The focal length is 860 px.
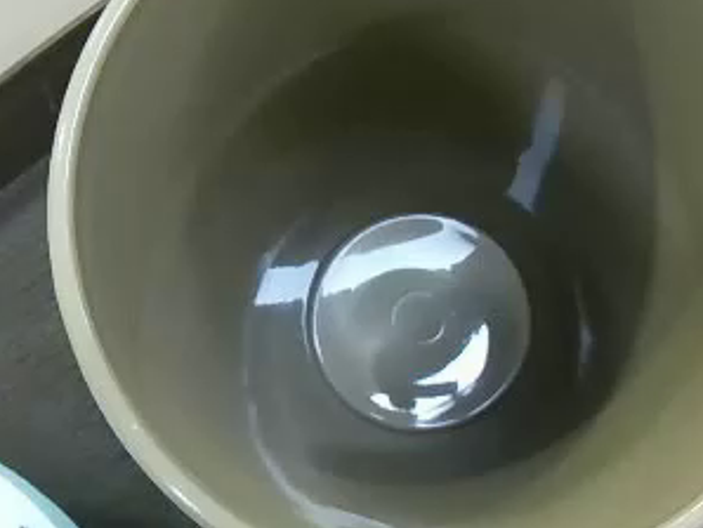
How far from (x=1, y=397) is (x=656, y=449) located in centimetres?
20.7

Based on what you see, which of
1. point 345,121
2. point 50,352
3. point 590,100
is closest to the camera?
point 590,100

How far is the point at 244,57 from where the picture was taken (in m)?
0.12

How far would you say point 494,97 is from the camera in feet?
0.49

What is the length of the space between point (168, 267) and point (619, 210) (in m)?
0.08

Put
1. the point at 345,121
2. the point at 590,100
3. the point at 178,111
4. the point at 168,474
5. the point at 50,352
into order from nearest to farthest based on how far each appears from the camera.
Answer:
the point at 168,474, the point at 178,111, the point at 590,100, the point at 345,121, the point at 50,352

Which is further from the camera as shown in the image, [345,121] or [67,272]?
[345,121]

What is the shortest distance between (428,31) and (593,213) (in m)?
0.05

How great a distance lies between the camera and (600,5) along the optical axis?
11.3 centimetres

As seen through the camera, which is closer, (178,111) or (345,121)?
(178,111)

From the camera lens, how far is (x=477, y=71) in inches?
5.66

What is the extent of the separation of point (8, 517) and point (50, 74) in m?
0.13

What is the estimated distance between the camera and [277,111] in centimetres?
13.9

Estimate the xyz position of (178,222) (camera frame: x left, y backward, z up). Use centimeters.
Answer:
(2.5, -12.2, 0.6)

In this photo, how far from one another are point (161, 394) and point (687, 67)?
0.08m

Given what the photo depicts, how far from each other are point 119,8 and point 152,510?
18.4 cm

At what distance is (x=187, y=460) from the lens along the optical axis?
8.8cm

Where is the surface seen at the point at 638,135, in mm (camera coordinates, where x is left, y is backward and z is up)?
(-45, -129, 20)

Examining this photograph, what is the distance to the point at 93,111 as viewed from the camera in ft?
0.30

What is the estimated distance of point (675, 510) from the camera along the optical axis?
81 mm

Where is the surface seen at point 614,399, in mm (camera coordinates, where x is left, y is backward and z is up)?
(-43, -136, -23)

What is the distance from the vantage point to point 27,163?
258 millimetres

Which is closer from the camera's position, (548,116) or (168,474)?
(168,474)
